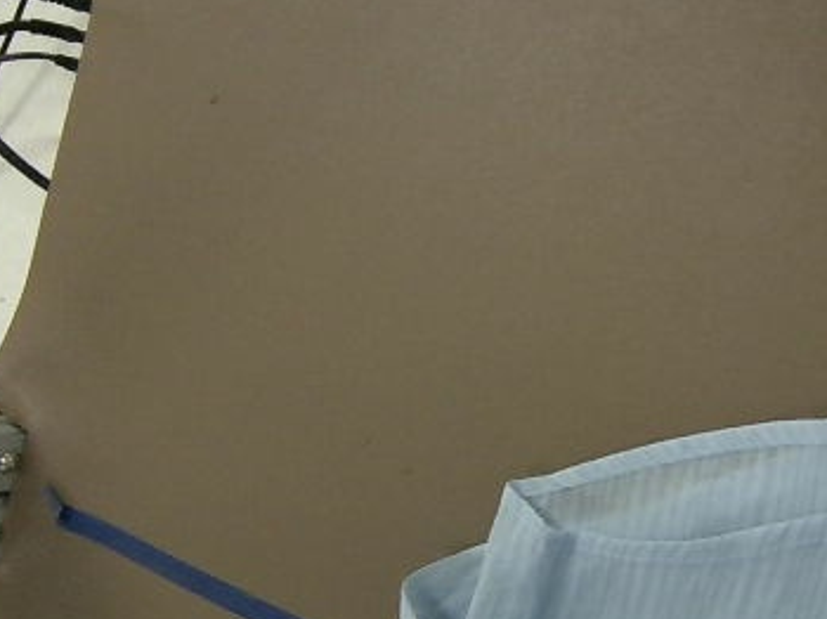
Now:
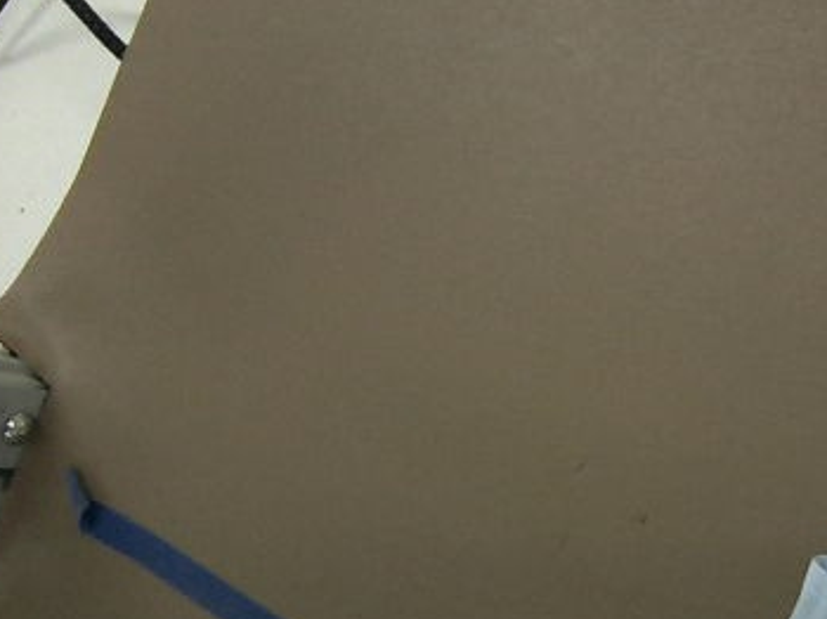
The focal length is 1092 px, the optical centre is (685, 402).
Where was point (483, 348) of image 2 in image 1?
[301, 371]
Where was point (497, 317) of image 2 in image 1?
[308, 349]
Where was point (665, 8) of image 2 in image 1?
[390, 130]
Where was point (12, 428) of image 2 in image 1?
[4, 463]
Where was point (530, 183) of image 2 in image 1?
[320, 256]
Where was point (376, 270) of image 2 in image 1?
[230, 326]
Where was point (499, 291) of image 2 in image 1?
[308, 331]
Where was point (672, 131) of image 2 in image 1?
[402, 213]
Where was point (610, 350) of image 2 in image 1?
[378, 363]
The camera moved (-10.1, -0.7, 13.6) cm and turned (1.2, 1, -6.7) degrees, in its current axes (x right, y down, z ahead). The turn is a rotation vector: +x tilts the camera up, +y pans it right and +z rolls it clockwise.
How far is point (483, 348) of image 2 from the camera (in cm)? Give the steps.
In image 1: (301, 371)
Lens distortion: small
Without the rotation = (301, 371) rotated by (-1.2, -1, 6.7) degrees = (285, 348)
Disparity in x = 285 - 483 = -198 px
Pixels from centre = 285 - 685 = -400 px
Depth = (focal length · move right - pixels from centre · move ahead) / disparity = (1092 · (-10.1) - (-400) · 13.6) / (-198) = (-11029.2 - (-5440)) / (-198) = -5589.2 / (-198) = 28.2 cm
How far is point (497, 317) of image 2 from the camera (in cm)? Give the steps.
In image 1: (308, 349)
Lens distortion: small
Without the rotation = (308, 349) rotated by (-1.2, -1, 6.7) degrees = (295, 327)
Disparity in x = 295 - 497 = -202 px
Pixels from centre = 295 - 685 = -390 px
Depth = (focal length · move right - pixels from centre · move ahead) / disparity = (1092 · (-10.1) - (-390) · 13.6) / (-202) = (-11029.2 - (-5304)) / (-202) = -5725.2 / (-202) = 28.3 cm
